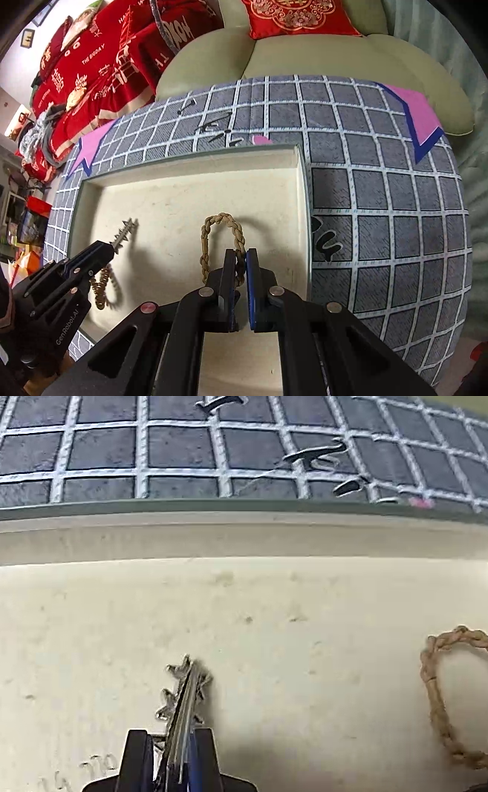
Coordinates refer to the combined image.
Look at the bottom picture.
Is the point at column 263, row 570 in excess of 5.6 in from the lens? yes
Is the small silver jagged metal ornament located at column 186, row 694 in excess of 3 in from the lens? yes
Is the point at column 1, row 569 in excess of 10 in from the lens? no
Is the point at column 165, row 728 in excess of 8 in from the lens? no
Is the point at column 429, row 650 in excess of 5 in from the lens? yes
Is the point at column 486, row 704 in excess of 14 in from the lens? no
